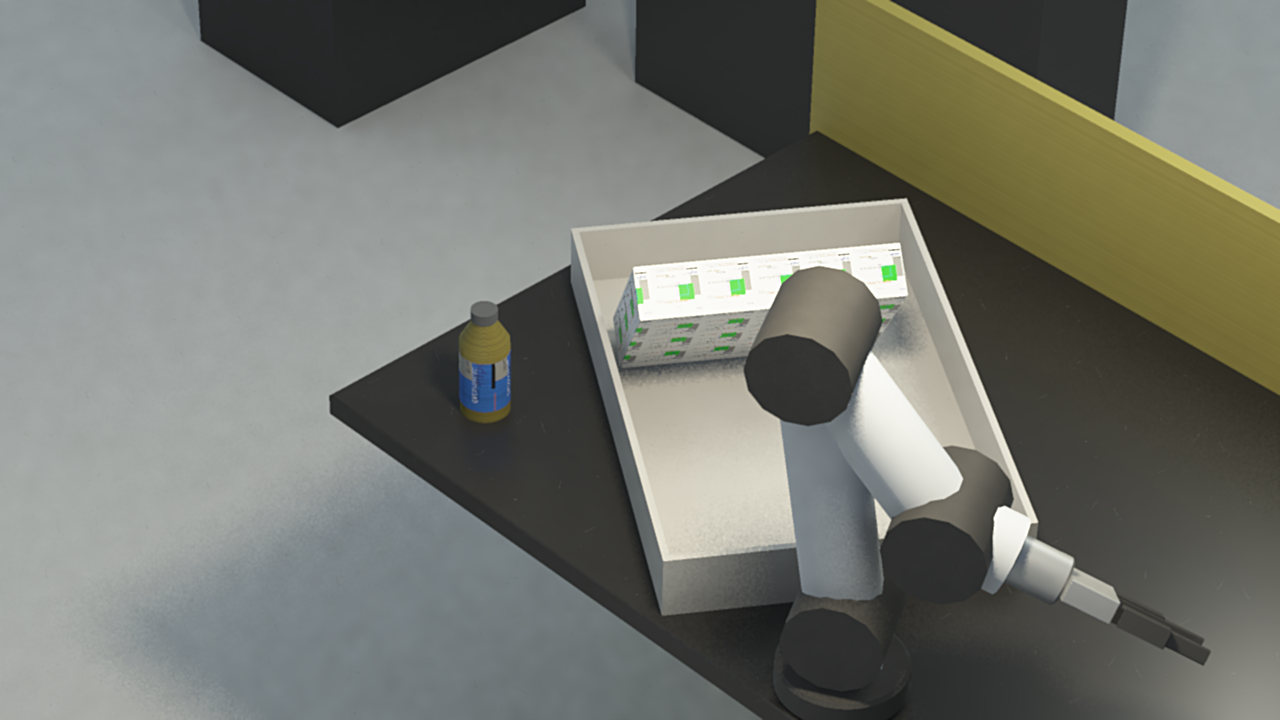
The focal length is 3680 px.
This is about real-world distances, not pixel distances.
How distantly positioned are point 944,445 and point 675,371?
0.324m

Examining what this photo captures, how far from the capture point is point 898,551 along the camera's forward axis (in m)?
3.560

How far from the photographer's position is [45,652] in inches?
190.43

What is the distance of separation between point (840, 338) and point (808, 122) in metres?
2.216

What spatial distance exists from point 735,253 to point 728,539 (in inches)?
19.54

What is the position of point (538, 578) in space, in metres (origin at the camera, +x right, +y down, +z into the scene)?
(-0.137, 0.295, 4.970)

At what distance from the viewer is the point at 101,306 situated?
5.441 metres

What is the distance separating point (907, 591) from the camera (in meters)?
3.586

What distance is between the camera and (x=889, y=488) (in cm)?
354.2

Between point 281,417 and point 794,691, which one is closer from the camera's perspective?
point 794,691

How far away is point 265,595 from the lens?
493.4cm

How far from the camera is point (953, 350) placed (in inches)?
162.84

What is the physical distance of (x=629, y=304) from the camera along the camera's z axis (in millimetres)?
4059

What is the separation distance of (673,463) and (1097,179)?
2.023ft

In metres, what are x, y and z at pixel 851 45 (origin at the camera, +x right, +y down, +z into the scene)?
(0.256, -0.381, 4.462)

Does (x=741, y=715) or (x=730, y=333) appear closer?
(x=730, y=333)

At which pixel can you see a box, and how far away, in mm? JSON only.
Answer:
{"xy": [731, 301], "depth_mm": 4011}

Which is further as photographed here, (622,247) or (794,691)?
(622,247)
